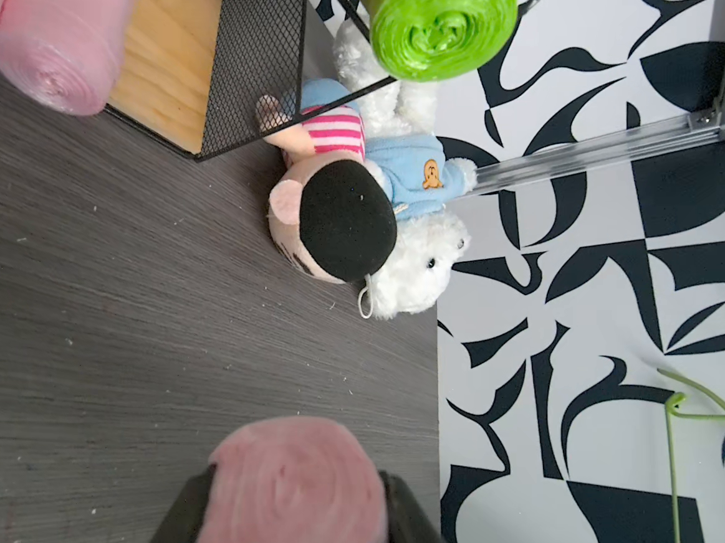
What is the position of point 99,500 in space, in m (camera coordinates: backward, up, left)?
(-0.199, -0.112, 0.138)

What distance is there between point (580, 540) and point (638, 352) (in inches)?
9.90

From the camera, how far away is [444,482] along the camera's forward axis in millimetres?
710

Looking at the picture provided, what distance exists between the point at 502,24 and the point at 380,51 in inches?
1.63

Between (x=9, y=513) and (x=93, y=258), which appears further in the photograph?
(x=93, y=258)

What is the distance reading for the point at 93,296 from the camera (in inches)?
8.16

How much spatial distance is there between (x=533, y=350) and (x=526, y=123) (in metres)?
0.329

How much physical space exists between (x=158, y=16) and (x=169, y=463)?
26.6 cm

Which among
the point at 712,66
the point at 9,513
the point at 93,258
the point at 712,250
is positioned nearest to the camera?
the point at 9,513

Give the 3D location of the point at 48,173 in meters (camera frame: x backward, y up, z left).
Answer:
(-0.192, 0.048, 0.163)

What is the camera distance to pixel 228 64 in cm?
28.5

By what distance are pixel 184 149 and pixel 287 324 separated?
0.539 ft

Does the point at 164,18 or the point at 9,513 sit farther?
the point at 164,18

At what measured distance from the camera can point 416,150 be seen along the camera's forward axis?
462mm

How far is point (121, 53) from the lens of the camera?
0.186 m

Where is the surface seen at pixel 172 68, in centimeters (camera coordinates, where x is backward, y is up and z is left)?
(-25.7, 12.6, 12.6)

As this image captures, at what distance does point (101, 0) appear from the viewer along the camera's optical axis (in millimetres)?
170

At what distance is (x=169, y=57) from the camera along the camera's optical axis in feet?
0.835

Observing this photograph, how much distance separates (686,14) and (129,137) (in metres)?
0.613

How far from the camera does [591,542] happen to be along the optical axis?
0.619 metres

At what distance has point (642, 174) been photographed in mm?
718

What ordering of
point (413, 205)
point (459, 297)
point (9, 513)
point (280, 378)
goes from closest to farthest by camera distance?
point (9, 513), point (280, 378), point (413, 205), point (459, 297)

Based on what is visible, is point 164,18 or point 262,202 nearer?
point 164,18
